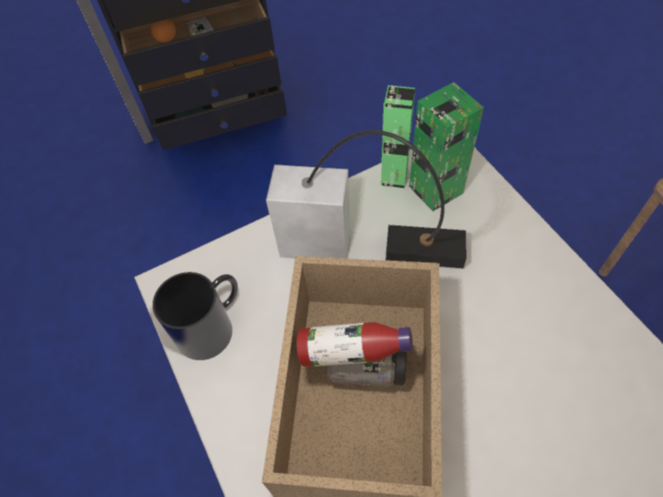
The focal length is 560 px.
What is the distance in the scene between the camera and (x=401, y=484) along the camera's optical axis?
2.036 ft

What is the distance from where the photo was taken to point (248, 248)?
944 mm

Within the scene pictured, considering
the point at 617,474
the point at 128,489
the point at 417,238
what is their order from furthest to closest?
1. the point at 128,489
2. the point at 417,238
3. the point at 617,474

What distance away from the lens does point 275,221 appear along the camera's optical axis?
0.84m

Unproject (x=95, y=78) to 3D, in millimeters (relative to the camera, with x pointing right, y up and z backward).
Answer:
(-1083, 782, -2576)

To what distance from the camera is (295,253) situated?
91.4 cm

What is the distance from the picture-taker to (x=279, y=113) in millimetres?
2144

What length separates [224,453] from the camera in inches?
30.13

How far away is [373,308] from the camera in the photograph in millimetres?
869

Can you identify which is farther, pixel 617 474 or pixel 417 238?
pixel 417 238

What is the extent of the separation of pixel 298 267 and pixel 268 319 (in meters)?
0.14

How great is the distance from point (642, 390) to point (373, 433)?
381 millimetres

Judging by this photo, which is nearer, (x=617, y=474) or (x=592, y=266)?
(x=617, y=474)

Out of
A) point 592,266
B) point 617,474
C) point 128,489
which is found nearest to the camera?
point 617,474

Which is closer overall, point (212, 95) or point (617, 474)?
point (617, 474)

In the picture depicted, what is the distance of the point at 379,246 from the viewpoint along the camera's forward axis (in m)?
0.93

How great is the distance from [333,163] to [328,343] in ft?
5.20

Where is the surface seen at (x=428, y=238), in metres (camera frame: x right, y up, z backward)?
(0.150, 0.016, -0.861)

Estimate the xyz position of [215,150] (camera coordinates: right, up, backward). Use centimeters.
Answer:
(-47.7, 40.2, -229.6)

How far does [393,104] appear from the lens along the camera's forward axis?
0.84 metres

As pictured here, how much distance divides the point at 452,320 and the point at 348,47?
203.9 cm

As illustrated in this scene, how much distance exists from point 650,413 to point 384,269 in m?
0.41

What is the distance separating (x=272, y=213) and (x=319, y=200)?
79 mm
